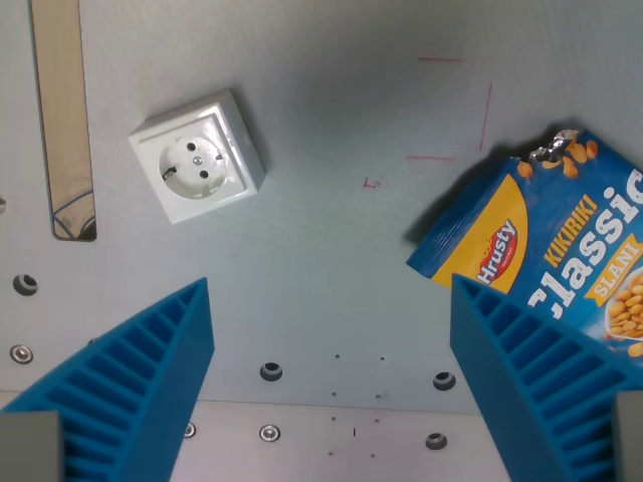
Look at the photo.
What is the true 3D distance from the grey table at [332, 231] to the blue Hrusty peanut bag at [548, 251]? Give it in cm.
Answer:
Close to 15.2 centimeters.
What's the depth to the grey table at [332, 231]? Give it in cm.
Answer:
Its depth is about 45.2 centimeters.
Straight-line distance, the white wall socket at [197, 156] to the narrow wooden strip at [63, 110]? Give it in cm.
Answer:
That's roughly 10.2 centimeters.
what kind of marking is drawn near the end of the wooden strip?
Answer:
dark curved lines
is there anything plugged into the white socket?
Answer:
no, the socket is empty.
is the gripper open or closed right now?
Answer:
it's open
